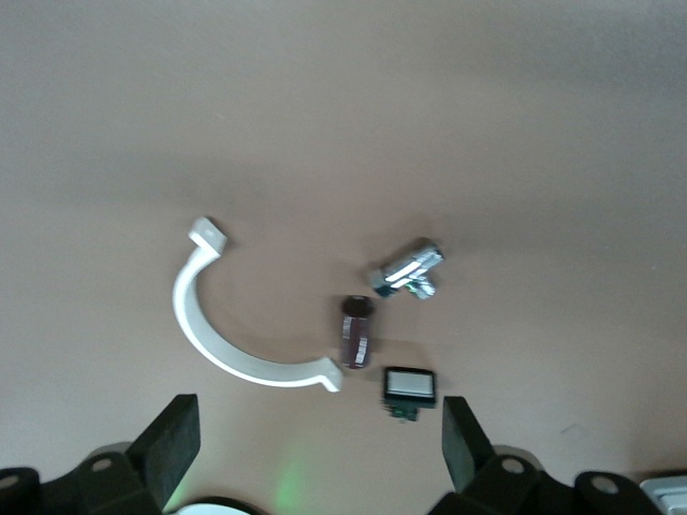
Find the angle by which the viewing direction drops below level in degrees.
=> 58°
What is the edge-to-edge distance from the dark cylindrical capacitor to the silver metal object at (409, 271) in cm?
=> 2.2 centimeters
